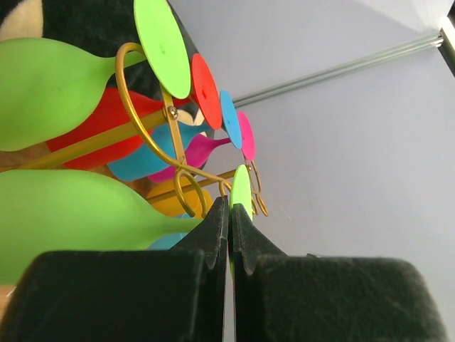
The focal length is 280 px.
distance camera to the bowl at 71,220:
15cm
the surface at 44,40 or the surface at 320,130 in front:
the surface at 44,40
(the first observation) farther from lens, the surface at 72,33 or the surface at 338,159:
the surface at 338,159
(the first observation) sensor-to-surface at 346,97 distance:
95cm
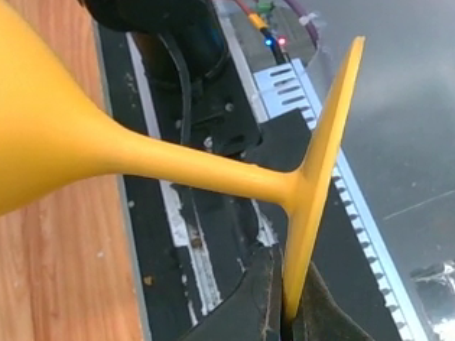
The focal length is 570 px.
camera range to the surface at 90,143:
13cm
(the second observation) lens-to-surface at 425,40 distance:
43cm
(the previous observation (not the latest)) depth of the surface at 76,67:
20cm
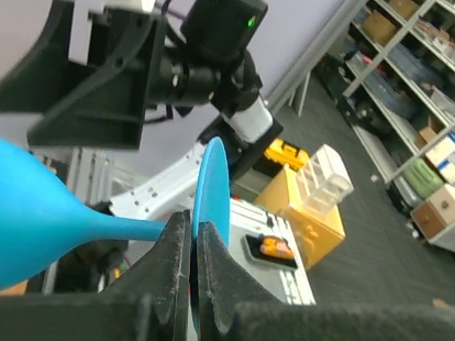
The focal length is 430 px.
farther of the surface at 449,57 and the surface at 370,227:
the surface at 449,57
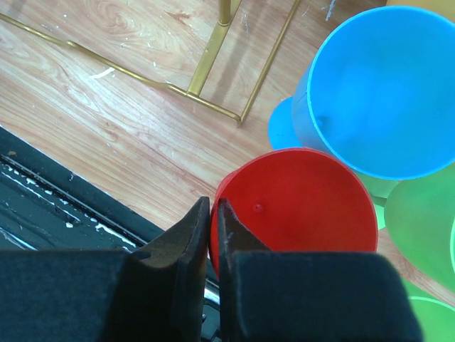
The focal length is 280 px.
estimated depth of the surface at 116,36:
29cm
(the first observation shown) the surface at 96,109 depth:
27cm
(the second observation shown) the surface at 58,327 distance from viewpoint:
37cm
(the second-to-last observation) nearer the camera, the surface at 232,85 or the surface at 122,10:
the surface at 122,10
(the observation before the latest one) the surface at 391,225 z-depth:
386cm
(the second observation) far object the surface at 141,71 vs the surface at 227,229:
the surface at 141,71
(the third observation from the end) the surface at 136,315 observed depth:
36cm
